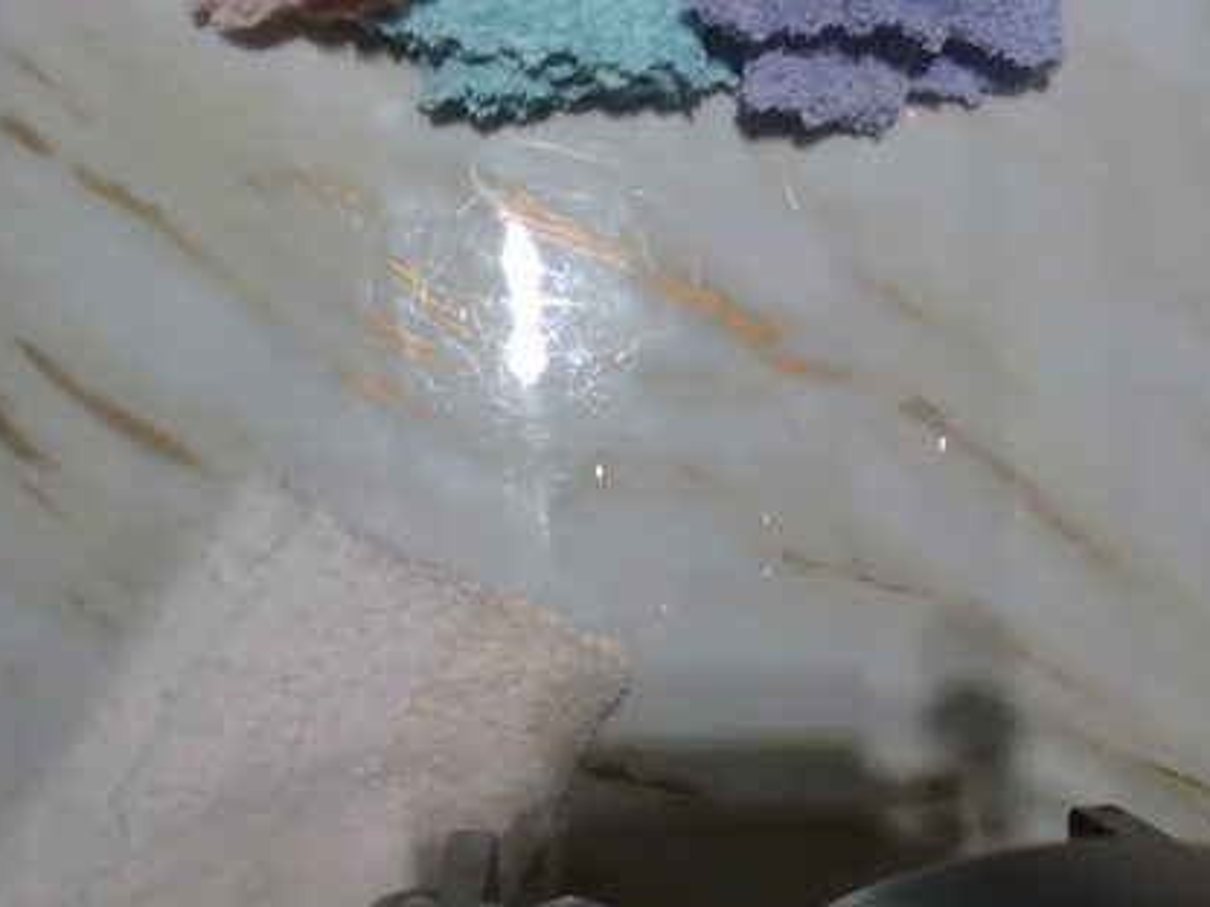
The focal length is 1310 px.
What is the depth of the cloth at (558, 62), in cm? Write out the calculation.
Actual size ≈ 9.6 cm
Opposite edges: (420, 62), (725, 62)
Size in pixels = 725 - 420 = 305 px
Distance from the camera = focal length · actual size / size in pixels = 1310 · 9.6 / 305 = 41.2 cm
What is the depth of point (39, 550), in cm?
42.7
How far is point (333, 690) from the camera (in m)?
0.356
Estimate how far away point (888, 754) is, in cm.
42.8
